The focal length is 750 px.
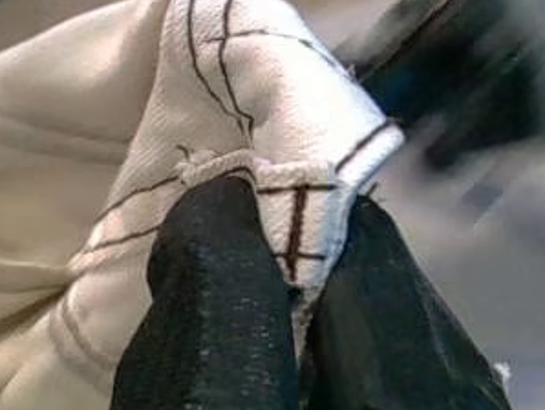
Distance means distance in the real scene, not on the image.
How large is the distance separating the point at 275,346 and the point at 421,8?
20.1cm

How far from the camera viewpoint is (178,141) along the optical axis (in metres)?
0.108

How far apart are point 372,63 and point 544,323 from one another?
0.552 ft

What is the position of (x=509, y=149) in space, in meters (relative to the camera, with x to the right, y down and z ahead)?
(0.080, -0.019, 0.258)

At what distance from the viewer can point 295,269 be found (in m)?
0.070

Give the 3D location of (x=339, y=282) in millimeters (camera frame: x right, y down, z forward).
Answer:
(6, 7, 69)

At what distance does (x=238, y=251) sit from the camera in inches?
2.70

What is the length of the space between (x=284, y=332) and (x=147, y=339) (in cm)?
1.2

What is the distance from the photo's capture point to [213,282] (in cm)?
6.5

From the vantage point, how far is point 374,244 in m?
0.072

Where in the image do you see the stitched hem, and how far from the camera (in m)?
(256, 123), 0.087 m

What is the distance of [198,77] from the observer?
3.95 inches

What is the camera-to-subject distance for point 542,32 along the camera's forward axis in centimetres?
23.7

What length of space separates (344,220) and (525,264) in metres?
0.319

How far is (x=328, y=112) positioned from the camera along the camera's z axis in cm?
7.9
